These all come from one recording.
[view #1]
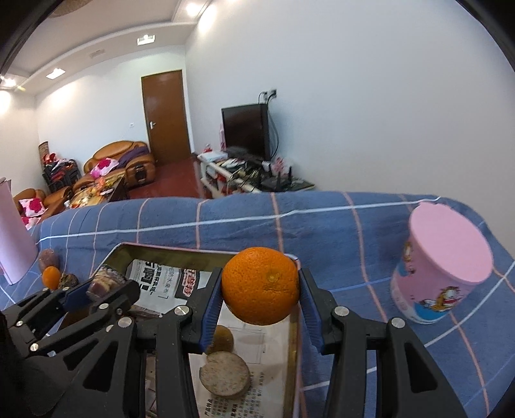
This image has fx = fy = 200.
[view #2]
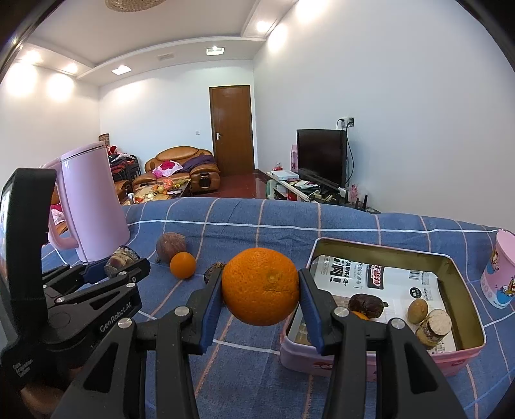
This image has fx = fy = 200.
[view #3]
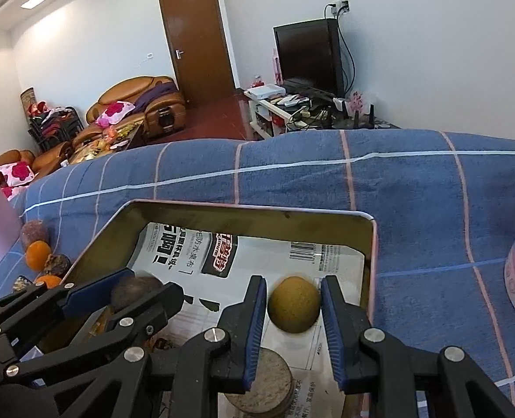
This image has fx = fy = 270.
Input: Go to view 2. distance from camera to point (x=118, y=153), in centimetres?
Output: From the look of it, point (x=118, y=153) is 318.4 centimetres from the camera.
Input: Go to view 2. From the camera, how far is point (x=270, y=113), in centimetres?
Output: The scene depth at point (x=270, y=113) is 308.6 centimetres.
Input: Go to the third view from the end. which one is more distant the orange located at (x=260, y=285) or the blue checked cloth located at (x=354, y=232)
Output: Of the orange located at (x=260, y=285) and the blue checked cloth located at (x=354, y=232), the more distant from the viewpoint is the blue checked cloth.
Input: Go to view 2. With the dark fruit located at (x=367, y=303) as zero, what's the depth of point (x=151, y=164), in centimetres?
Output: The depth of point (x=151, y=164) minus the depth of the dark fruit located at (x=367, y=303) comes out to 322.8 centimetres.
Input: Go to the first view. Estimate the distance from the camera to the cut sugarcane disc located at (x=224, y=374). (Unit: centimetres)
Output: Looking through the camera, the cut sugarcane disc located at (x=224, y=374) is about 9.6 centimetres away.
